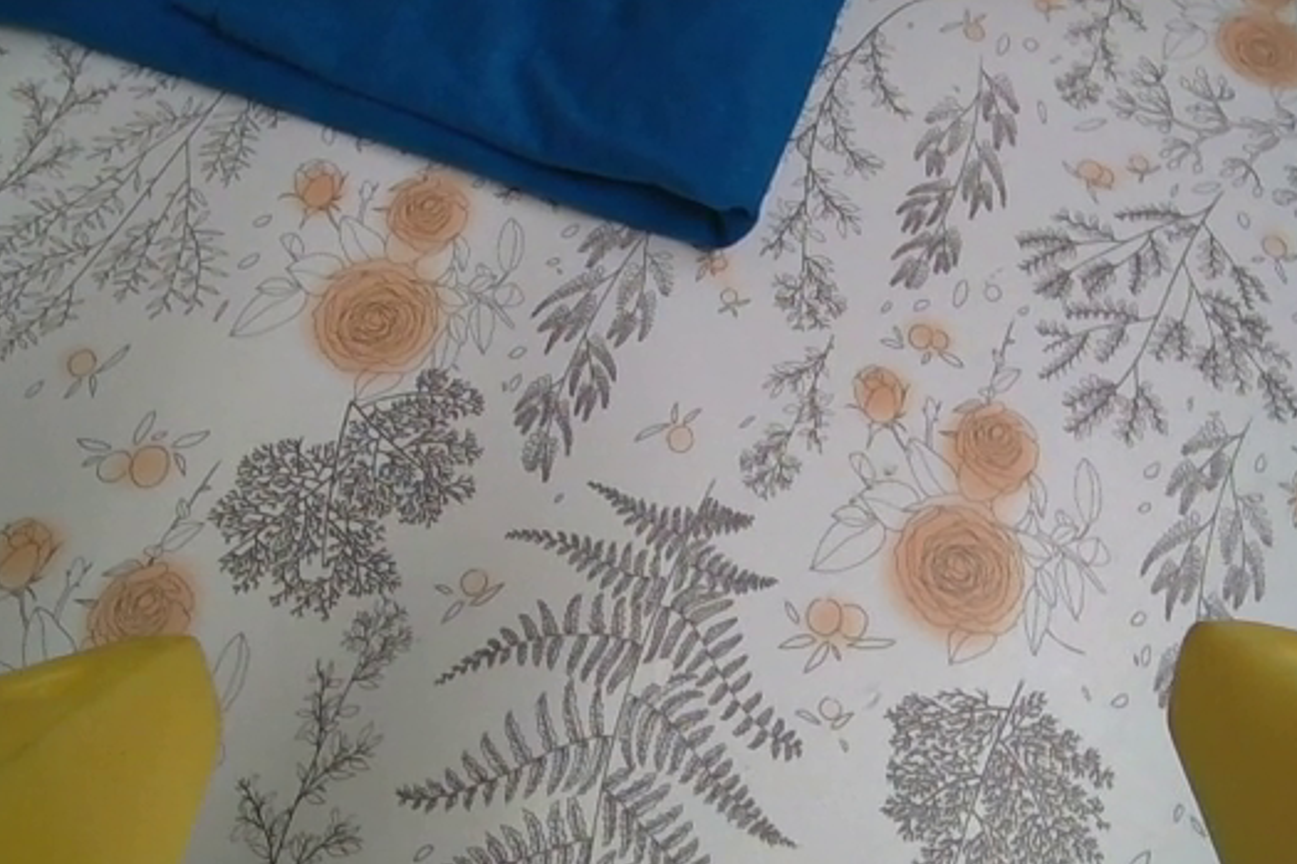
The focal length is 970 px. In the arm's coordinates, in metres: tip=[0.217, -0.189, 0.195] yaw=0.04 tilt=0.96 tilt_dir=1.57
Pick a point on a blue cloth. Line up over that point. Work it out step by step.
Blue cloth: at (597, 40)
Where the gripper would land: (654, 784)
Error right in the image ≈ -0.022 m
Error up in the image ≈ 0.239 m
Image right, in the arm's axes = (cos(yaw), sin(yaw)) = (cos(0.04), sin(0.04)) = (0.999, 0.040)
Image up, in the arm's axes = (-sin(yaw), cos(yaw)) = (-0.040, 0.999)
Move = error right × image right + error up × image up = -0.022 × (0.999, 0.040) + 0.239 × (-0.040, 0.999) = (-0.032, 0.238) m
Goal = tip + move = (0.217, -0.189) + (-0.032, 0.238) = (0.185, 0.049) m
Distance to move = √((-0.032)² + 0.238²) = 0.240 m
Already lined up (within 0.02 m)? 0.240 ≥ 0.02, so no
